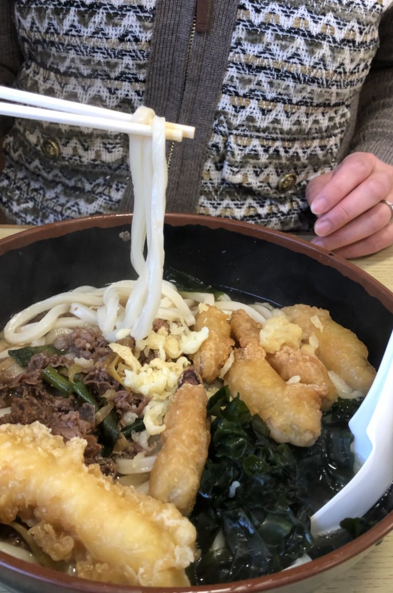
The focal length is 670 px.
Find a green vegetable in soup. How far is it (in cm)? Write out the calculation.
Position in the image: (263, 492)
Edges: (203, 583), (340, 401)
Apparent size = √((340 - 203)² + (583 - 401)²) = 228 px
Physical size ≈ 11.0 cm
Depth = focal length × physical size / apparent size = 670 × 11.0 / 228 = 32.3 cm
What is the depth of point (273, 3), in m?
0.463
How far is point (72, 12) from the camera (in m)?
0.461
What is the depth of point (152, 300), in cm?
38.9
